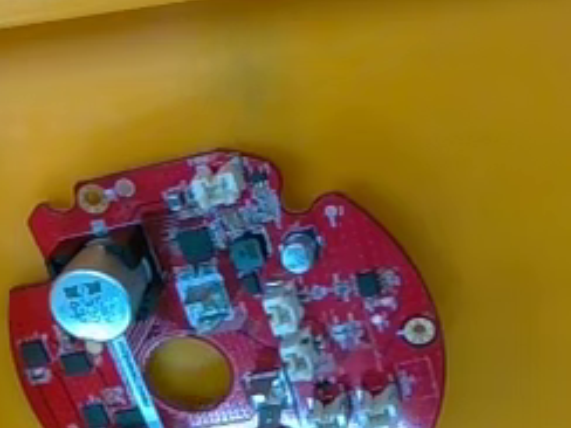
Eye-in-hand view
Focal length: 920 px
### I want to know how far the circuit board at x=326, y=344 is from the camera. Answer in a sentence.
The distance from the camera to the circuit board at x=326, y=344 is 19 centimeters.

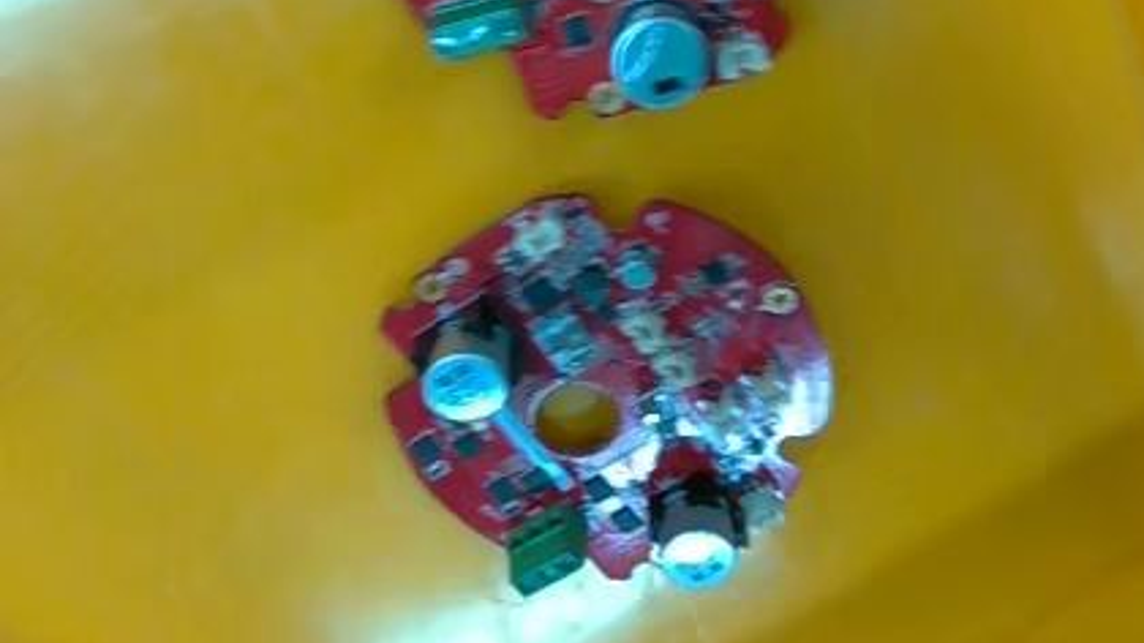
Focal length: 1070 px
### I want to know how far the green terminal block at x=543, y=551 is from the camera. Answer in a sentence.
The distance from the camera to the green terminal block at x=543, y=551 is 23 centimeters.

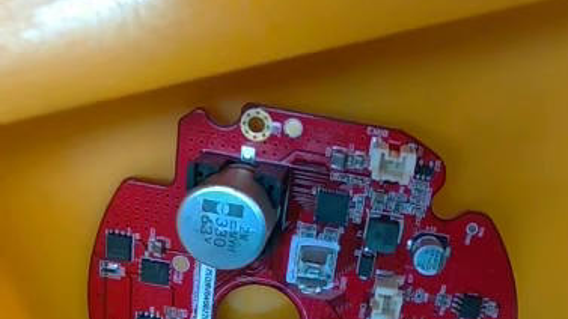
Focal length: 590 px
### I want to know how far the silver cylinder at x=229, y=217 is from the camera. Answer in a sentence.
The distance from the camera to the silver cylinder at x=229, y=217 is 10 centimeters.

